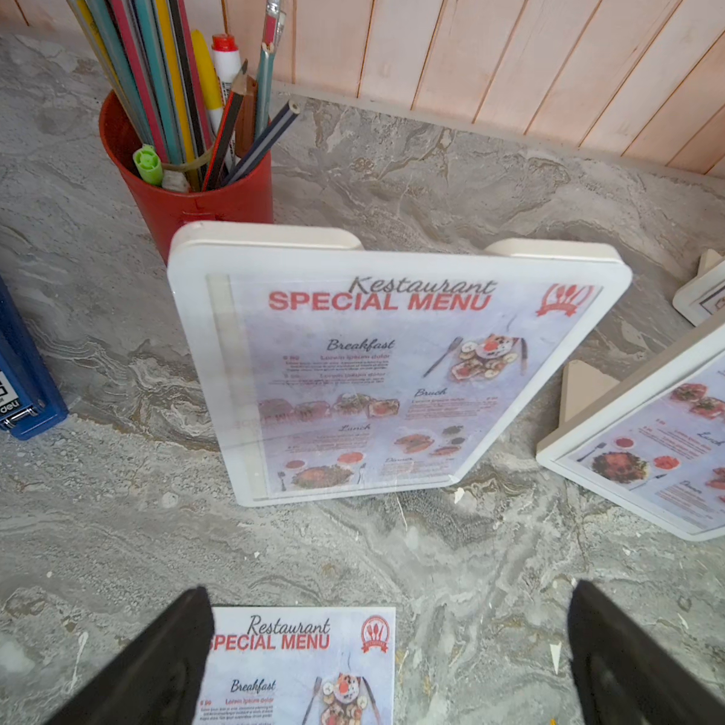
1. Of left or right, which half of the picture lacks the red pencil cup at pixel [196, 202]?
right
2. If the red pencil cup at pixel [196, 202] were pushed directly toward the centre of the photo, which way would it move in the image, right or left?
right
